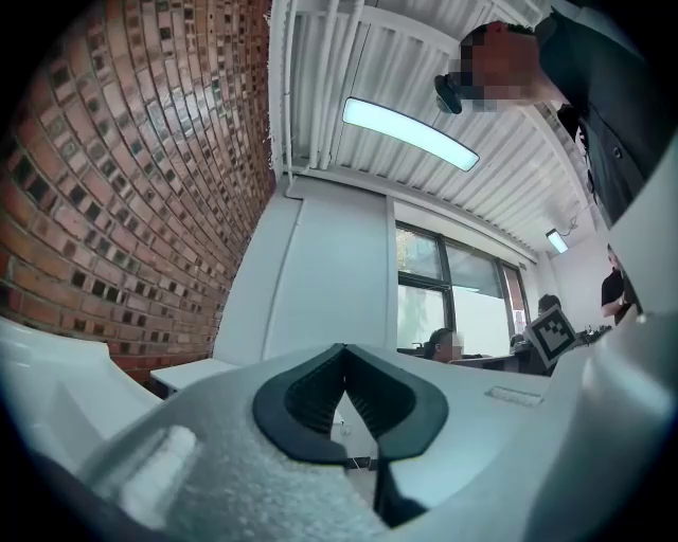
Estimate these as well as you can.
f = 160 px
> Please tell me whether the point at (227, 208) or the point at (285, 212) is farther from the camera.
The point at (285, 212).
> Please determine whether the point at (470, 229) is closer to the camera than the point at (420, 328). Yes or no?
No.
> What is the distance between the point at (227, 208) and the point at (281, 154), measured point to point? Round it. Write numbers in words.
One hundred two centimetres.
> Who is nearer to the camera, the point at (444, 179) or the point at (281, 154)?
The point at (281, 154).
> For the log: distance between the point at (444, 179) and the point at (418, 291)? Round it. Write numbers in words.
One hundred fifty centimetres.
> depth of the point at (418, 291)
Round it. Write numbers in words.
One hundred eighty-four centimetres.
